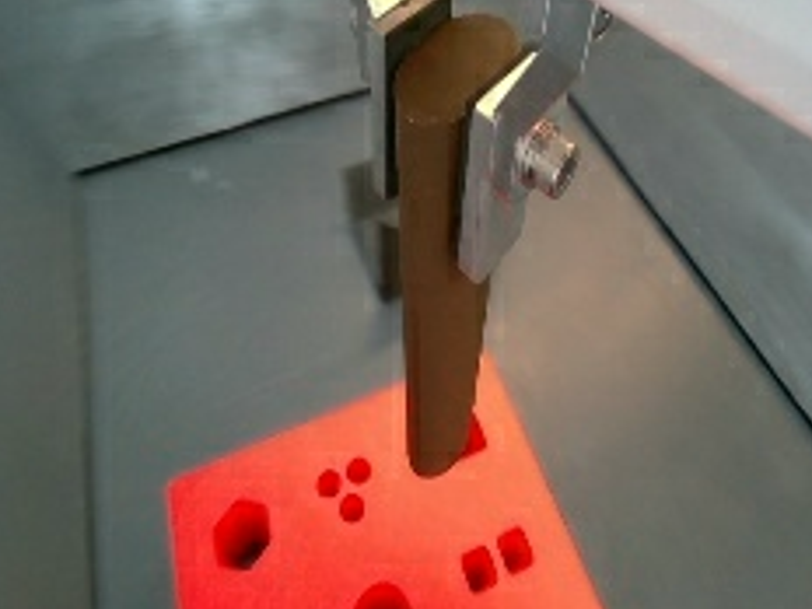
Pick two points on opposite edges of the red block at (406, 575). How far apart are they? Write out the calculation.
Physical span ≈ 23.7 cm
Opposite edges: (180, 598), (577, 559)
Span in the image = sqrt((577 - 180)^2 + (598 - 559)^2) = 399 px
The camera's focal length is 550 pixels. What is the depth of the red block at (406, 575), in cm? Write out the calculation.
Distance from the camera = focal length * physical span / span in the image = 550 * 23.7 / 399 = 32.7 cm
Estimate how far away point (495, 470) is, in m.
0.362
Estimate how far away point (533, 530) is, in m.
0.343
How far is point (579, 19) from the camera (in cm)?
9.4
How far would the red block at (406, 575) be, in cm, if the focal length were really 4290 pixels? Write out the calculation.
Distance from the camera = focal length * physical span / span in the image = 4290 * 23.7 / 399 = 254.8 cm
